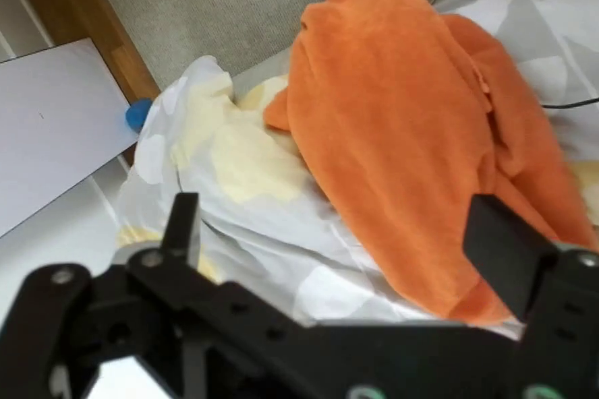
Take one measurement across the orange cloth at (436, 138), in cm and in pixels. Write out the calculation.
True size ≈ 26.3 cm
Endpoints: (339, 213), (520, 75)
Apparent size = √((520 − 339)² + (213 − 75)²) = 228 px
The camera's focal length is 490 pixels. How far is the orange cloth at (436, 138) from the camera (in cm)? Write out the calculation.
Distance = focal length × true size / apparent size = 490 × 26.3 / 228 = 56.5 cm
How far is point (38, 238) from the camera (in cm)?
123.1
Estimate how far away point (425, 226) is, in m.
0.601
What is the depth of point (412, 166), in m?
0.581
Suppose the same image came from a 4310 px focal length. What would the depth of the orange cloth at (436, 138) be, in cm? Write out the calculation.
Distance = focal length × true size / apparent size = 4310 × 26.3 / 228 = 497.2 cm
